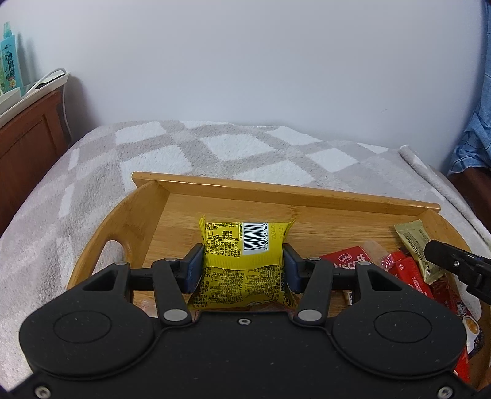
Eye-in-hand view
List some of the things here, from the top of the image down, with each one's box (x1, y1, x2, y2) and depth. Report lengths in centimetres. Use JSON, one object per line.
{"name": "gray checkered blanket", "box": [0, 121, 491, 388], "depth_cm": 30.8}
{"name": "wooden tray", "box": [68, 172, 491, 386], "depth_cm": 20.2}
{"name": "gold snack packet", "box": [188, 217, 293, 309], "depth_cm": 13.1}
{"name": "gold snack packet", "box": [394, 220, 445, 284], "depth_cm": 18.4}
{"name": "red snack wrapper", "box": [320, 246, 372, 269], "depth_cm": 17.5}
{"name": "red snack wrapper", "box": [389, 257, 434, 299], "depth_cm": 15.8}

